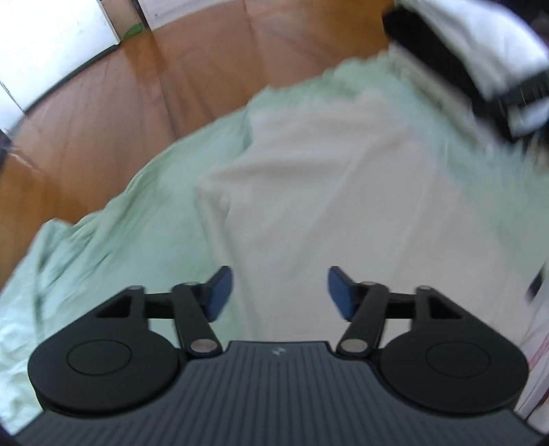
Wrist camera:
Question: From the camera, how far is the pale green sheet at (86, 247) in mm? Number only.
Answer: 299

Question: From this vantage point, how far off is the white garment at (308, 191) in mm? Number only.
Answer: 314

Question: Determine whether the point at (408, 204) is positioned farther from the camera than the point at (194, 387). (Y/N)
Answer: Y

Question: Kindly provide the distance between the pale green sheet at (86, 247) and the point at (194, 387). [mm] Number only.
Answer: 369

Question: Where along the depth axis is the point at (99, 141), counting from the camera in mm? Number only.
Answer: 477

